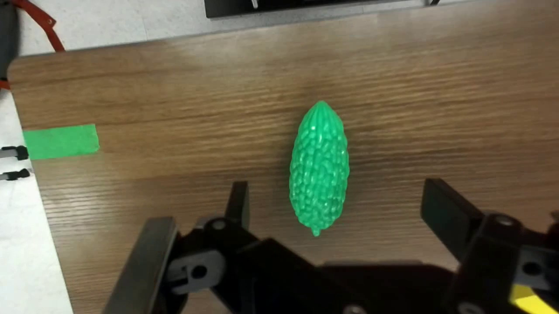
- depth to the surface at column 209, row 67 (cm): 23.8
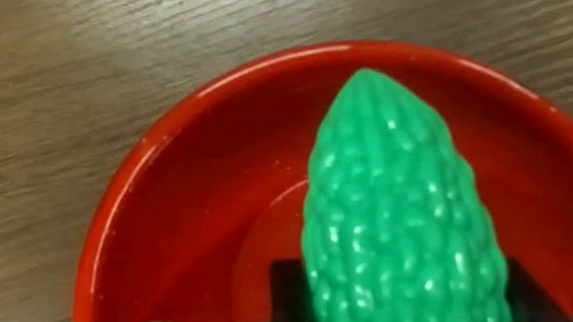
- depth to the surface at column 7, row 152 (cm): 26.4
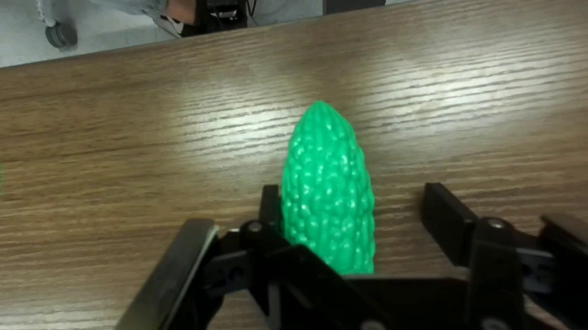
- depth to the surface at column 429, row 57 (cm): 17.8
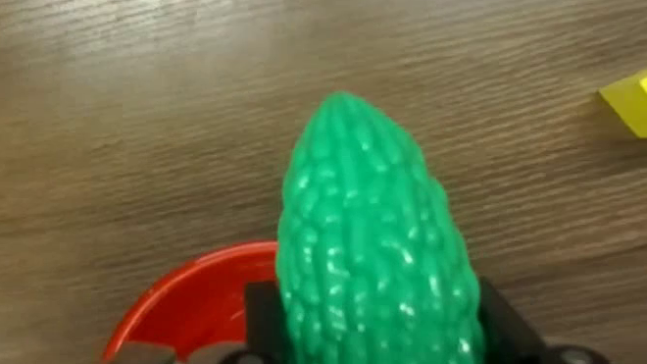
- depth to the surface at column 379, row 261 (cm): 15.1
